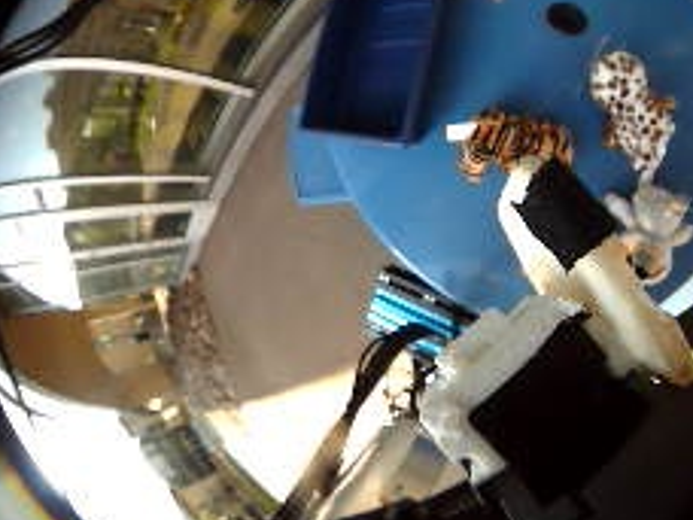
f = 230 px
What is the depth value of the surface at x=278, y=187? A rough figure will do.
187 cm
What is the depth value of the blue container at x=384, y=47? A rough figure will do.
33 cm
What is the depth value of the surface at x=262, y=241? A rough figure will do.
216 cm
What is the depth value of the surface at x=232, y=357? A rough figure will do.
351 cm
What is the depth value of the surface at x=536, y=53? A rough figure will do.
18 cm
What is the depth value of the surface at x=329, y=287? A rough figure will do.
172 cm
